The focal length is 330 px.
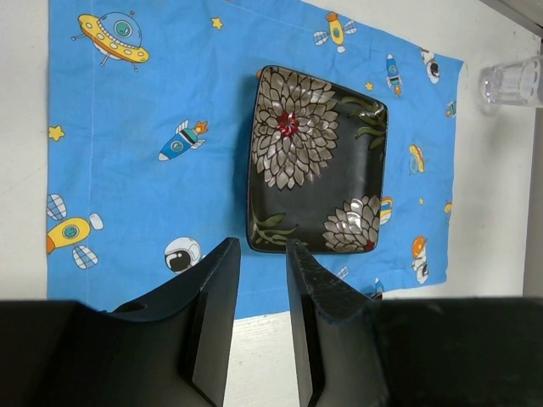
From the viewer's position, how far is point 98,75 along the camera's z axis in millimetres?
276

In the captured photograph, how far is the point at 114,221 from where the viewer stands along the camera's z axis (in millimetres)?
289

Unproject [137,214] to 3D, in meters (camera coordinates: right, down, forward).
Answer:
(-0.123, 0.005, 0.298)

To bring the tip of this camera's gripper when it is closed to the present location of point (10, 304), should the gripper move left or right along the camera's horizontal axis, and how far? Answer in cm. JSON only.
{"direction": "left", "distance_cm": 2.1}

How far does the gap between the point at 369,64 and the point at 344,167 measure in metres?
0.146

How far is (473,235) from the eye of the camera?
590 millimetres

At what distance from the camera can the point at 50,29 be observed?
257mm

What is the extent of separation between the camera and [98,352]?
0.039m

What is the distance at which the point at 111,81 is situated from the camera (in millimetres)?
281

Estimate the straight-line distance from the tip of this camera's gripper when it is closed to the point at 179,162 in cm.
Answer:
19.4

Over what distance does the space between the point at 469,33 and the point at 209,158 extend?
0.508 meters

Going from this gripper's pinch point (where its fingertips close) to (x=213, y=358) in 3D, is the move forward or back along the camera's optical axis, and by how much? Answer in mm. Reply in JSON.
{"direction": "back", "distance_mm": 61}

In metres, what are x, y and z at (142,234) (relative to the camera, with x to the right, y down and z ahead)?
(-0.119, 0.024, 0.302)

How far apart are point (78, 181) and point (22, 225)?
0.053 meters

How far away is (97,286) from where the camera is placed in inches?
11.22

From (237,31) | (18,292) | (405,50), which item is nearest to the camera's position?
(18,292)

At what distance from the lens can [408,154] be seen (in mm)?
479

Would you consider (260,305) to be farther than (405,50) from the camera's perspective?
No

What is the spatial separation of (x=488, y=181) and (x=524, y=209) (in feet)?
0.535

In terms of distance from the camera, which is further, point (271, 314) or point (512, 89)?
point (512, 89)

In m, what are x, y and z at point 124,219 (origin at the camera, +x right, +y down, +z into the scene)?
(-0.132, 0.010, 0.293)

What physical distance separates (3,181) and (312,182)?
0.286 meters

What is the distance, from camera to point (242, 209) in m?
0.350

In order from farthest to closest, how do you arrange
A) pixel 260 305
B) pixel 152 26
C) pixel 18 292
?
pixel 260 305 → pixel 152 26 → pixel 18 292

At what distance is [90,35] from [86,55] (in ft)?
0.058

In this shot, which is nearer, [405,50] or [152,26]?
[152,26]

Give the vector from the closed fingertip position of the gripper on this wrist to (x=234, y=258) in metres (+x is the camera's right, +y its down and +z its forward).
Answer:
(-0.010, 0.004, -0.017)
